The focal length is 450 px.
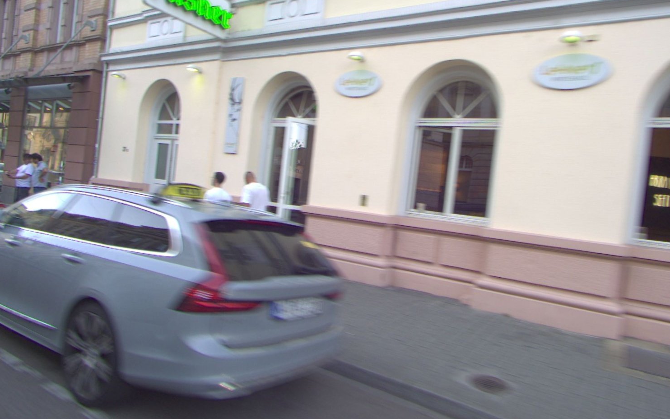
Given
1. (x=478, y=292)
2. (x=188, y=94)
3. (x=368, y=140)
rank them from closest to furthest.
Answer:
(x=478, y=292)
(x=368, y=140)
(x=188, y=94)

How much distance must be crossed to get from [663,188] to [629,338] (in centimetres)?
645

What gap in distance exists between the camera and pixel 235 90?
9988mm

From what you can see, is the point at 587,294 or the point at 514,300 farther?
the point at 514,300

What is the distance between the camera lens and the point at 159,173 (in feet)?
40.3

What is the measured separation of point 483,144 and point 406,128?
458 centimetres

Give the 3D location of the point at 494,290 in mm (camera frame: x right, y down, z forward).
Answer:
(2378, 1168, 6473)

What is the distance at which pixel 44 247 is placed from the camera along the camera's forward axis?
3.70 metres

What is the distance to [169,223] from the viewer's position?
323 cm

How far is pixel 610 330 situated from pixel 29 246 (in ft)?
21.1

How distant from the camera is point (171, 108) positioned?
41.3ft

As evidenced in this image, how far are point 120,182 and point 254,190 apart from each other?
6356 millimetres

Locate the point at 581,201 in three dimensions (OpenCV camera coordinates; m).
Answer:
(3.42, -0.11, 5.94)

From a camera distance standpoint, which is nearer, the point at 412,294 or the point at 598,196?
the point at 598,196

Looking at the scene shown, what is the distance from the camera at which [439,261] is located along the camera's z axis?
738cm

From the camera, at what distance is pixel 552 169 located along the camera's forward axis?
617 cm

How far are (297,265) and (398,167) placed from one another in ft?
15.9

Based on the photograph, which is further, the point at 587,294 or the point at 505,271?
the point at 505,271

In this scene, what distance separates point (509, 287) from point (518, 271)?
0.81 ft

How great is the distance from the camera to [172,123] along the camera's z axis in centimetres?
1192

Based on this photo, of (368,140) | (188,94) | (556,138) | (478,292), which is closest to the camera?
(556,138)

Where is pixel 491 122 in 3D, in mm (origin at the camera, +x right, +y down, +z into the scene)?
(2577, -1375, 7151)

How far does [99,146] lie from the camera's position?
13139 millimetres
